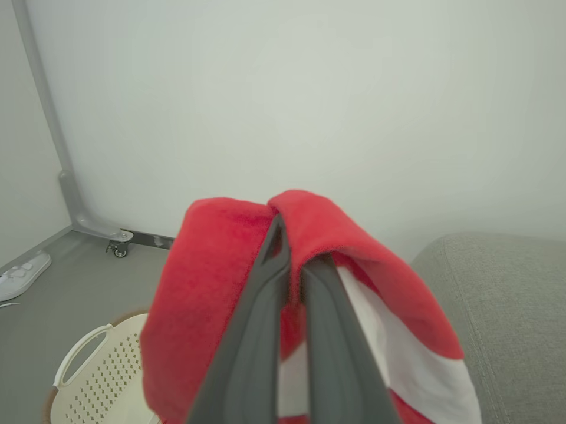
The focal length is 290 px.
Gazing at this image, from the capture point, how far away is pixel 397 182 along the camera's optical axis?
66.4 cm

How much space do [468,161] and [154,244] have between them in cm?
89.0

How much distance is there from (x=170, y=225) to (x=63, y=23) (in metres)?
0.561

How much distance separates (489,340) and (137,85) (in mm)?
801

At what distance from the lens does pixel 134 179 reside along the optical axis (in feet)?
2.694

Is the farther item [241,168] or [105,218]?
[105,218]

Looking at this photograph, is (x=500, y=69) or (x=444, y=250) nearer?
(x=444, y=250)

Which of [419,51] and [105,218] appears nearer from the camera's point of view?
[419,51]

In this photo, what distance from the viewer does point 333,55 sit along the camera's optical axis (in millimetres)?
563

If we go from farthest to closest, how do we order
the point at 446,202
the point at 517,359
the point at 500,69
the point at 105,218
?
the point at 105,218, the point at 446,202, the point at 500,69, the point at 517,359

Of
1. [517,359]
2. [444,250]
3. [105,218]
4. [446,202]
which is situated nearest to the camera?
[517,359]

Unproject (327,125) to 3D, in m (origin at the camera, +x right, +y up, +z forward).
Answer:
(0.096, 0.189, 0.632)

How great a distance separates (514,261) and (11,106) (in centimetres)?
103.0

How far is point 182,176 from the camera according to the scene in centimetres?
78.1

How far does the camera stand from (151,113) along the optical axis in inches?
27.88

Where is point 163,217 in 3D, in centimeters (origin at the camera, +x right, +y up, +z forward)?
(-35.8, -1.5, 86.8)

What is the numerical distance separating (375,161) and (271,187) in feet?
0.838

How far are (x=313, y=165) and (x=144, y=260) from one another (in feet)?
1.945

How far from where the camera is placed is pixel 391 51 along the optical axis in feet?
1.768

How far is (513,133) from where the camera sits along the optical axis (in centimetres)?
56.0

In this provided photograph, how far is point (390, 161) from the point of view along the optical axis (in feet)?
2.110

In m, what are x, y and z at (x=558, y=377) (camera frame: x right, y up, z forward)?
(0.231, -0.139, 0.236)

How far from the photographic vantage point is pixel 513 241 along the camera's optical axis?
41.4cm
